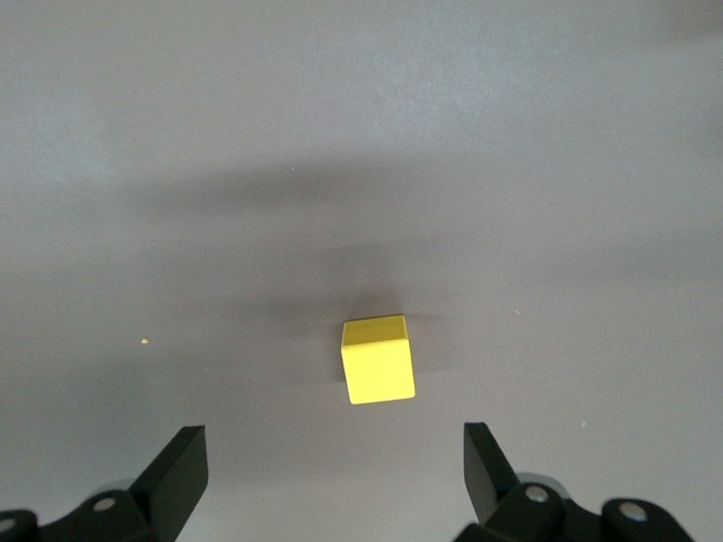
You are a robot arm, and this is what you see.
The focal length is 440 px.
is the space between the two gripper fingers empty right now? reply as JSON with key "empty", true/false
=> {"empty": true}
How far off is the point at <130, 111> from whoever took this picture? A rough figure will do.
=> Around 31cm.
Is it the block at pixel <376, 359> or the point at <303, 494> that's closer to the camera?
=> The block at pixel <376, 359>.
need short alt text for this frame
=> A yellow block on a plain grey surface, with two black gripper fingers at the bottom edge.
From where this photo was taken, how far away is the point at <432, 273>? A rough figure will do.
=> Around 35cm.
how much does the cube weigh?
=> Can't tell its weight from a photo.
